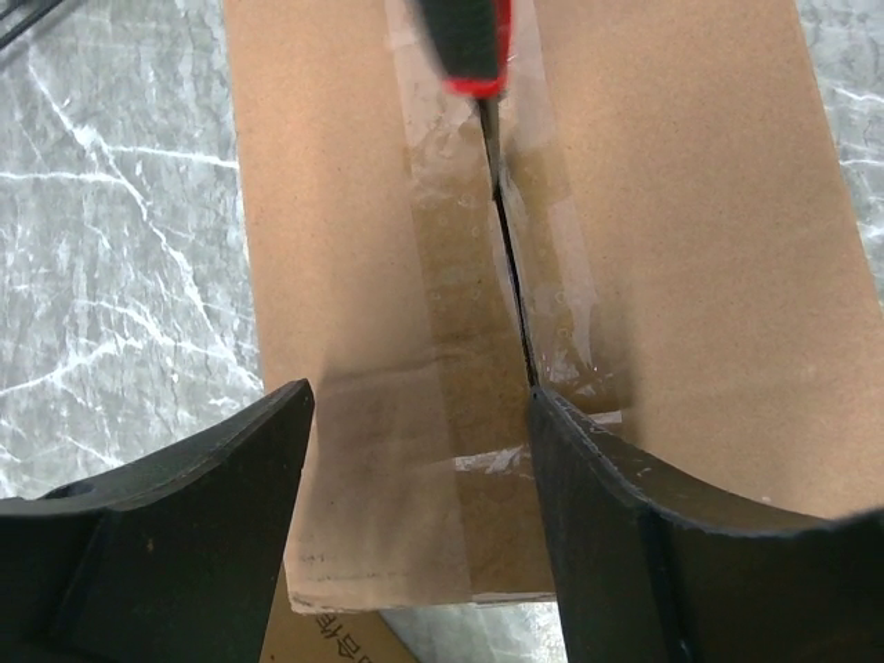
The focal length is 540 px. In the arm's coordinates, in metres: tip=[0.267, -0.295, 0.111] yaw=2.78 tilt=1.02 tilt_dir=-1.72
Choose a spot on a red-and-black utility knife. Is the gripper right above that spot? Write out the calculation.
Red-and-black utility knife: at (467, 31)
Where the gripper would land: (418, 399)
Gap right in the image ≈ 0.030 m
Gap up in the image ≈ 0.065 m
Image right, in the arm's axes = (cos(yaw), sin(yaw)) = (cos(2.78), sin(2.78)) = (-0.935, 0.354)
Image up, in the arm's axes = (-sin(yaw), cos(yaw)) = (-0.354, -0.935)
Move = gap right · image right + gap up · image up = 0.030 · (-0.935, 0.354) + 0.065 · (-0.354, -0.935) = (-0.051, -0.050) m
New position = tip + move = (0.267, -0.295) + (-0.051, -0.050) = (0.216, -0.345) m
Distance to move = √((-0.051)² + (-0.050)²) = 0.071 m
Lined up (within 0.02 m)? 0.071 ≥ 0.02, so no
